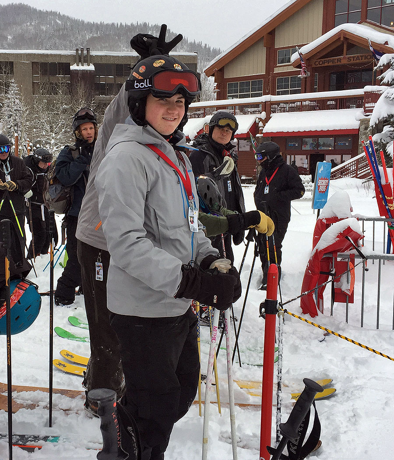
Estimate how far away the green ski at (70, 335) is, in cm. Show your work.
Endpoints: (54, 329), (88, 342)
True size ≈ 37.3 cm
Size in pixels = √((88 − 54)² + (342 − 329)²) = 36 px
Focal length ≈ 420 px
Depth = focal length × true size ÷ size in pixels = 420 × 37.3 ÷ 36 = 435.2 cm
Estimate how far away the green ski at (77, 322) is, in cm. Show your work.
Endpoints: (67, 318), (88, 326)
True size ≈ 24.8 cm
Size in pixels = √((88 − 67)² + (326 − 318)²) = 22 px
Depth = focal length × true size ÷ size in pixels = 420 × 24.8 ÷ 22 = 473.5 cm
